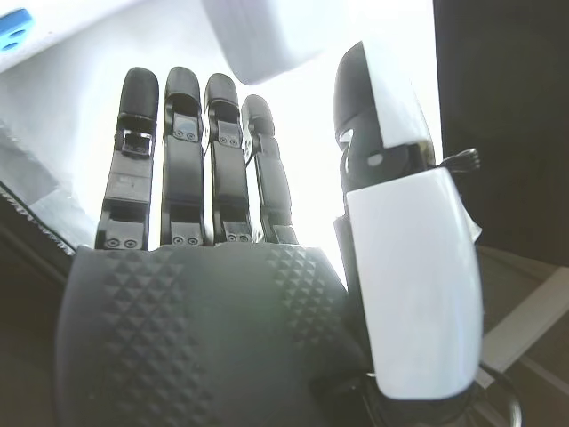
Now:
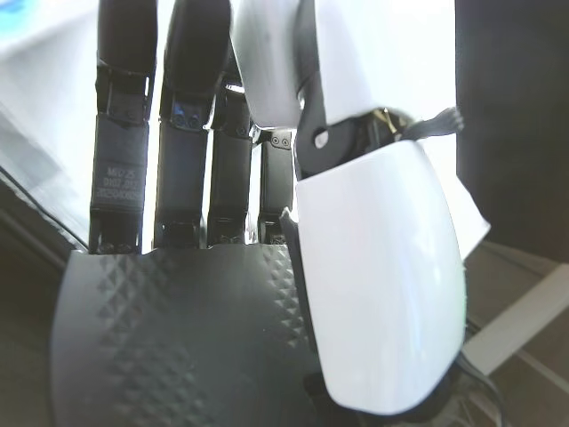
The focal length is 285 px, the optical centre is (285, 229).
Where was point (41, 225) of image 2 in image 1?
[40, 239]
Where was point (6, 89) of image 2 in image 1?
[7, 108]
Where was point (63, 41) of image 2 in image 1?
[62, 62]
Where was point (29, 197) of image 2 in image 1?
[29, 212]
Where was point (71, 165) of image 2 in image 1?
[69, 179]
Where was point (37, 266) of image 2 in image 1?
[36, 279]
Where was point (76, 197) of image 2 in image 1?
[74, 210]
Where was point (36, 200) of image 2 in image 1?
[36, 214]
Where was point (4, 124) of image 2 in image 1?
[5, 141]
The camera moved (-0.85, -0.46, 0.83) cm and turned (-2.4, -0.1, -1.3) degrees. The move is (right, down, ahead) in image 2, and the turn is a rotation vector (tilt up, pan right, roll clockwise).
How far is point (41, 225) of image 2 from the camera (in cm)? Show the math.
Match in image 1: (40, 239)
Lens distortion: too large to triangulate
Depth by eye ≈ 36.6 cm
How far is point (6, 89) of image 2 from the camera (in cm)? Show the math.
Match in image 1: (7, 108)
Lens distortion: too large to triangulate
Depth by eye ≈ 24.3 cm
